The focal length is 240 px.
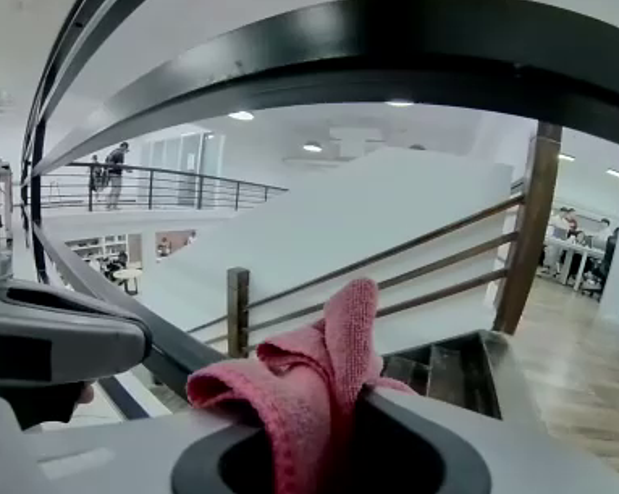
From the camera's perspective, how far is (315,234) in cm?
157.5

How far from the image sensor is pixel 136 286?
22.282ft

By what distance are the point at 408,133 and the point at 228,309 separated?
16.834 ft

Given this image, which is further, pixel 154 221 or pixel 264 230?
pixel 154 221

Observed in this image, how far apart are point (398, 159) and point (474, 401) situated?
4.092 feet

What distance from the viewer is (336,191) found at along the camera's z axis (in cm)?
147.8

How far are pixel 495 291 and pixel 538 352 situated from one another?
39.9 centimetres

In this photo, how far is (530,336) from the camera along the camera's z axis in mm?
944

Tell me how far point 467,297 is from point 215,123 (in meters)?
5.977

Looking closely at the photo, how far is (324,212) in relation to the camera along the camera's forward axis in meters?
1.534

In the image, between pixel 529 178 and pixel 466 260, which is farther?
pixel 466 260

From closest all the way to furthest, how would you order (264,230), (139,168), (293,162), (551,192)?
1. (551,192)
2. (264,230)
3. (139,168)
4. (293,162)

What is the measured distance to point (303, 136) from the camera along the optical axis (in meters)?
6.486

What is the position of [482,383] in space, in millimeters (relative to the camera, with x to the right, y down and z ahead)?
(700, 556, 752)

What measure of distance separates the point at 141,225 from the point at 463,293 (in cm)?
500.8

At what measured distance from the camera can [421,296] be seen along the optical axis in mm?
1232

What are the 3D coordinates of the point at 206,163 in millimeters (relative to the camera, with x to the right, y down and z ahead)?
(-2640, -2124, 5975)

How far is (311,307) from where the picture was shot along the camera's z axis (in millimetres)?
1618

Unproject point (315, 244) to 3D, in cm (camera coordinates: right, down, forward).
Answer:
(4.1, -1.7, 157.6)

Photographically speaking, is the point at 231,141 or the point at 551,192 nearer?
the point at 551,192

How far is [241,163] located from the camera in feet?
20.742

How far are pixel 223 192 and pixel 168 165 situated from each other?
2561 millimetres

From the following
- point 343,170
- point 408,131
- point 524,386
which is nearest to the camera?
point 524,386
